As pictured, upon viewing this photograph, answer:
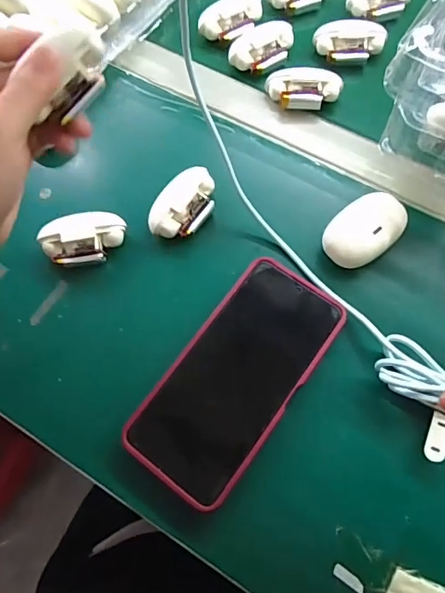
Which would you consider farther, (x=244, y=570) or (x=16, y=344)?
(x=16, y=344)

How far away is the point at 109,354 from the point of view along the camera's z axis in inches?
13.99

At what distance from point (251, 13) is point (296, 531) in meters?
0.44

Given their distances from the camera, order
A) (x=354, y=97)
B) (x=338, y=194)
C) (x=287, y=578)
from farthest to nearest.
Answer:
1. (x=354, y=97)
2. (x=338, y=194)
3. (x=287, y=578)

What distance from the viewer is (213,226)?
385 millimetres

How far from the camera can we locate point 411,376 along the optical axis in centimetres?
31.6

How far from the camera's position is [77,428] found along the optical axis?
1.108 ft

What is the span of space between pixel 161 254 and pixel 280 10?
0.928 ft

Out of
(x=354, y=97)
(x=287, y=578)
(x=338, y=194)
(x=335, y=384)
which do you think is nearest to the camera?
(x=287, y=578)

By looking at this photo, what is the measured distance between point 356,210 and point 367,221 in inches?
0.47

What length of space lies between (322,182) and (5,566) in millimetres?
1047

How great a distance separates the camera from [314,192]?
383 mm

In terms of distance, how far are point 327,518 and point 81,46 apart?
319mm

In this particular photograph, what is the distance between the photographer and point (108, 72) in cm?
43.7

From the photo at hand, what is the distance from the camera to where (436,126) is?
31.1 centimetres

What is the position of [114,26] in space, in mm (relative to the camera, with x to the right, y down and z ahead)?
(-99, -250, 425)

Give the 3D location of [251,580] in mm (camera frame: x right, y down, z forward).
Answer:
(18, 174, 305)

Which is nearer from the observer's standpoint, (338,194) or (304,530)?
(304,530)

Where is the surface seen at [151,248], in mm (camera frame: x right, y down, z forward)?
(-57, -39, 381)

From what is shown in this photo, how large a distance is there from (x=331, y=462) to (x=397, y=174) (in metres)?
0.24

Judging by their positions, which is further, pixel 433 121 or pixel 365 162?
pixel 365 162

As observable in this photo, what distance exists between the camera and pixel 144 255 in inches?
15.01

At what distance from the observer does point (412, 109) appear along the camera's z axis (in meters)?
0.32
